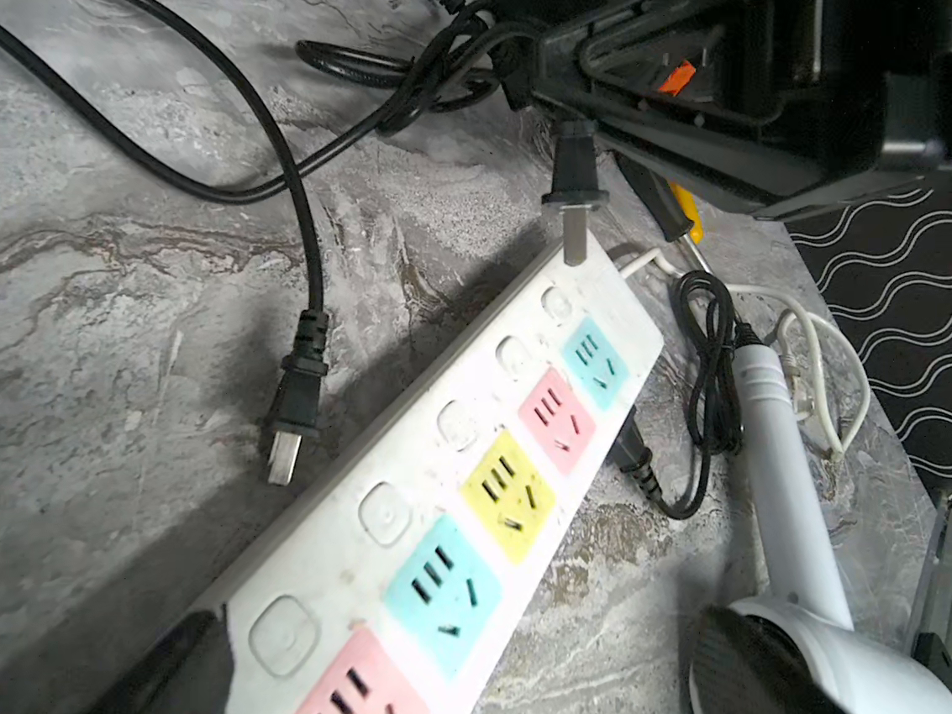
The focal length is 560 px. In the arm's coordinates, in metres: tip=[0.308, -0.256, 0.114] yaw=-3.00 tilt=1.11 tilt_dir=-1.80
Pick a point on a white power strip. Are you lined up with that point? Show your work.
White power strip: at (374, 598)
Going straight down, the gripper lands at: (301, 651)
Error right in the image ≈ 0.019 m
Error up in the image ≈ 0.013 m
Image right, in the arm's axes = (cos(yaw), sin(yaw)) = (cos(-3.00), sin(-3.00)) = (-0.990, -0.141)
Image up, in the arm's axes = (-sin(yaw), cos(yaw)) = (0.141, -0.990)
Move = error right × image right + error up × image up = 0.019 × (-0.990, -0.141) + 0.013 × (0.141, -0.990) = (-0.017, -0.016) m
New position = tip + move = (0.308, -0.256) + (-0.017, -0.016) = (0.291, -0.272) m
Distance to move = √((-0.017)² + (-0.016)²) = 0.023 m
Lined up (within 0.02 m)? 0.023 ≥ 0.02, so no
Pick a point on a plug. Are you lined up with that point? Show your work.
Plug: at (296, 406)
Going straight down, the gripper lands at: (301, 651)
Error right in the image ≈ -0.009 m
Error up in the image ≈ 0.065 m
Image right, in the arm's axes = (cos(yaw), sin(yaw)) = (cos(-3.00), sin(-3.00)) = (-0.990, -0.141)
Image up, in the arm's axes = (-sin(yaw), cos(yaw)) = (0.141, -0.990)
Move = error right × image right + error up × image up = -0.009 × (-0.990, -0.141) + 0.065 × (0.141, -0.990) = (0.018, -0.063) m
New position = tip + move = (0.308, -0.256) + (0.018, -0.063) = (0.326, -0.319) m
Distance to move = √(0.018² + (-0.063)²) = 0.066 m
Lined up (within 0.02 m)? 0.066 ≥ 0.02, so no
